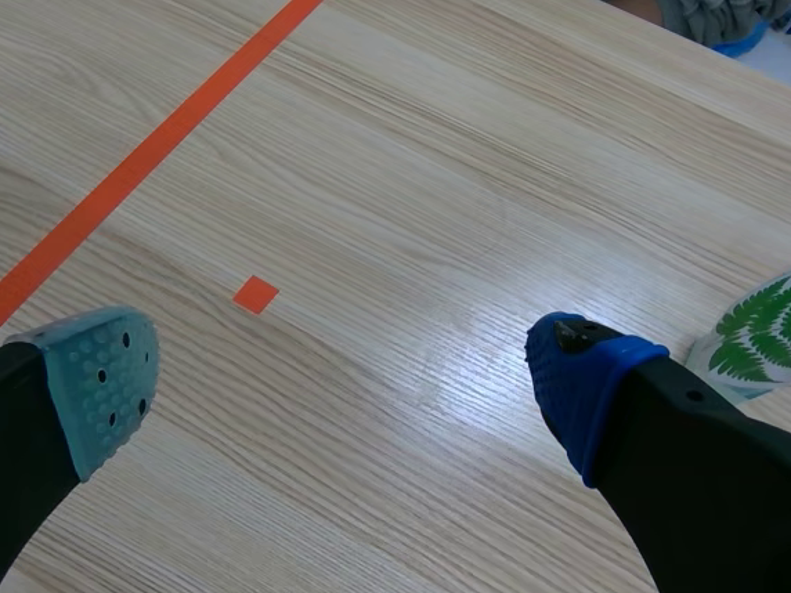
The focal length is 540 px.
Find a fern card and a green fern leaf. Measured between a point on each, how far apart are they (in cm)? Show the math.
Fern card: pixel (766, 344), depth ≈ 27.9 cm
Green fern leaf: pixel (733, 358), depth ≈ 28.8 cm
Difference in the image plane ≈ 1.4 cm
Depth difference = 28.8 - 27.9 = 0.9 cm
Straight-line distance = sqrt(difference in the image plane^2 + depth difference^2) = sqrt(1.4^2 + 0.9^2) = 1.7 cm
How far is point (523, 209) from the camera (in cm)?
36.9
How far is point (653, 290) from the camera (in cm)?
35.4
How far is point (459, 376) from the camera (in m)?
0.314
